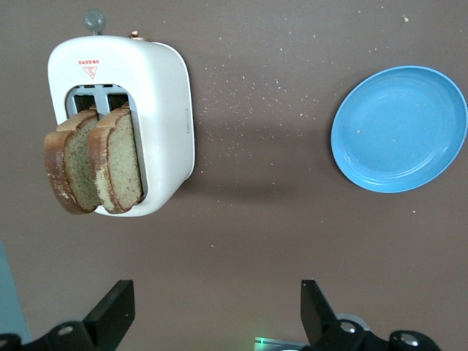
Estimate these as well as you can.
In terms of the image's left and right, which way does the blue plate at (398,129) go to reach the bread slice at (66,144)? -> left
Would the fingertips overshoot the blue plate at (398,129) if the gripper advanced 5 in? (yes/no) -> no
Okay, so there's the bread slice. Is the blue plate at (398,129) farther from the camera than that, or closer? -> farther
